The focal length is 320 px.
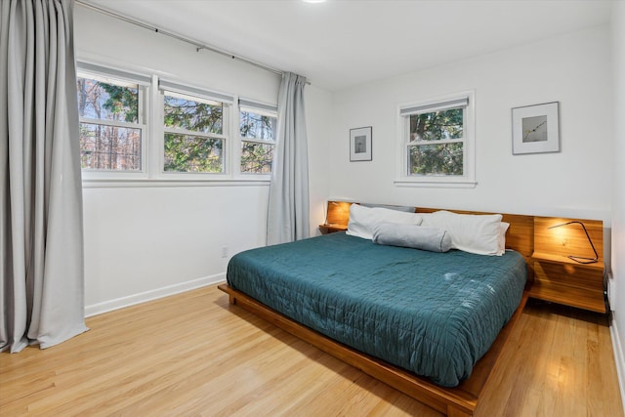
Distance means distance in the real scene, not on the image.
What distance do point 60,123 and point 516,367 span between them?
131 inches

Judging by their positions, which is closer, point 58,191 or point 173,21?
point 58,191

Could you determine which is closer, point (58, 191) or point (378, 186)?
point (58, 191)

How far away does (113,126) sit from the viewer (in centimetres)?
270

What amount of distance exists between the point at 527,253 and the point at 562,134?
1097 mm

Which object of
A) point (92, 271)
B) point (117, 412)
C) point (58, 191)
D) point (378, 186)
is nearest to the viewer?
point (117, 412)

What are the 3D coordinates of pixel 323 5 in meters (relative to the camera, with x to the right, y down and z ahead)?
(0.08, -1.53, 2.38)

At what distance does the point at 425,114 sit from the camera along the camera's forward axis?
3.75 m

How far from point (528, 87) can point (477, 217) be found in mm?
1309

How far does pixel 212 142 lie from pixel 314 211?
169cm

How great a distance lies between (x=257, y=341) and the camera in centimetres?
218

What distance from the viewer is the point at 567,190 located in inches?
109

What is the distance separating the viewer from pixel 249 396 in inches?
63.7

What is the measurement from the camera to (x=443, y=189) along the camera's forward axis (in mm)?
3529

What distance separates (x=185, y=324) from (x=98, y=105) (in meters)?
1.93

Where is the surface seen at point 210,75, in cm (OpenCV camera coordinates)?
(-104, -135, 321)

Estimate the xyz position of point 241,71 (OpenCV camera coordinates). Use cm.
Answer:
(-78, -150, 348)

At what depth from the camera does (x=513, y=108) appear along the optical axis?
9.93 feet

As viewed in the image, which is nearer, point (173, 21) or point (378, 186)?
point (173, 21)

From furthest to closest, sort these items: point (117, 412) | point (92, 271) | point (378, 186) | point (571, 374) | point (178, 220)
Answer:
1. point (378, 186)
2. point (178, 220)
3. point (92, 271)
4. point (571, 374)
5. point (117, 412)

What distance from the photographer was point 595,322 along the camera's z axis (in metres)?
2.44

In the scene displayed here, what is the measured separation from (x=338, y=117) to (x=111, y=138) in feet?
9.40

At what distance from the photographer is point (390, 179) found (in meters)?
3.98
